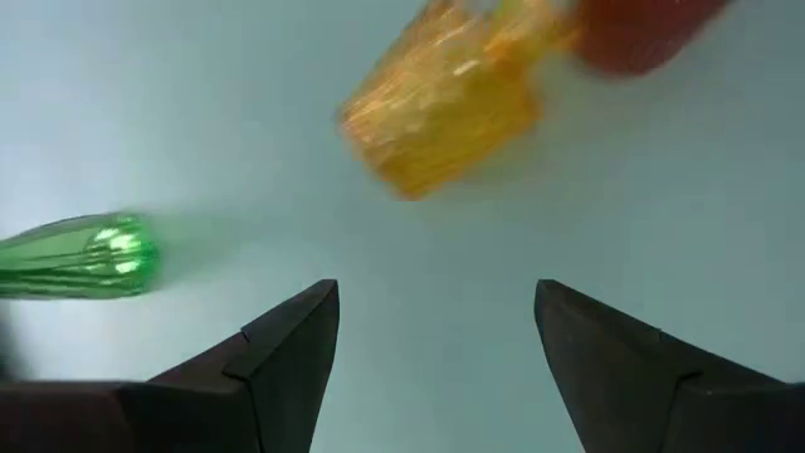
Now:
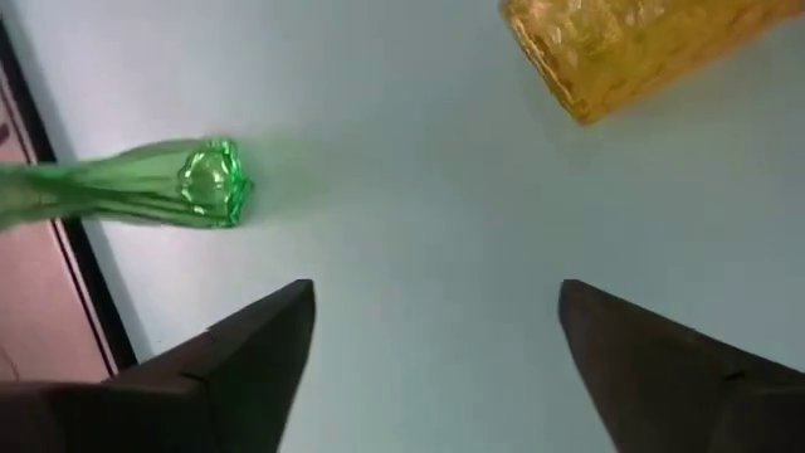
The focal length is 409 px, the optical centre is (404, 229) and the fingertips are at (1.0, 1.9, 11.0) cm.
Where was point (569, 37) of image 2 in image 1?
[382, 141]
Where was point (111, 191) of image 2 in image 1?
[7, 272]
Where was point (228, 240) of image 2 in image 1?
[137, 308]
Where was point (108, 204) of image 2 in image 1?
[3, 284]
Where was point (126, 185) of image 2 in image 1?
[24, 264]
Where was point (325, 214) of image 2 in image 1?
[227, 277]
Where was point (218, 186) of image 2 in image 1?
[126, 258]
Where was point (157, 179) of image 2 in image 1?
[59, 256]
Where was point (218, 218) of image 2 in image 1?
[124, 287]
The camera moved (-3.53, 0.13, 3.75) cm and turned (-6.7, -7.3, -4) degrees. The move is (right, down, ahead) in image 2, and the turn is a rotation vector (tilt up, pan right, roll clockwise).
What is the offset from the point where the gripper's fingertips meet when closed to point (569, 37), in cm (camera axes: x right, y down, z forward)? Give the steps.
Match in image 1: (382, 141)
Lens distortion: small
Without the rotation = (382, 141) rotated by (6.7, 7.3, 4) degrees = (442, 90)
Parallax in x = 442 - 569 = -127 px
Pixels from centre = 442 - 404 = 38 px
Depth = (focal length · move right - pixels from centre · move ahead) / parallax = (409 · (-3.53) - 38 · 3.75) / (-127) = (-1443.77 - 142.5) / (-127) = -1586.27 / (-127) = 12.5 cm
Right of the camera = (x - centre x) · depth / focal length = (569 - 404) · 12.5 / 409 = 5.0 cm
Down from the camera = (y - centre y) · depth / focal length = (37 - 229) · 12.5 / 409 = -5.9 cm
Offset = (right, down, depth) - fingertips = (5.0, -5.9, 12.5) - (1.0, 1.9, 11.0) = (4.0, -7.8, 1.5) cm
Between the fingers? no
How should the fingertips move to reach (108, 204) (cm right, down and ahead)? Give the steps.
Match in image 1: (3, 284)
Lens distortion: small, but the shift is too small to rely on once the turn is undone
Estimated depth ≈ 20.7 cm
Right of the camera ≈ -15.2 cm
Down from the camera ≈ -1.3 cm
Offset = (right, down, depth) - fingertips = (-15.2, -1.3, 20.7) - (1.0, 1.9, 11.0) = (-16.2, -3.2, 9.7) cm
Between the fingers? no
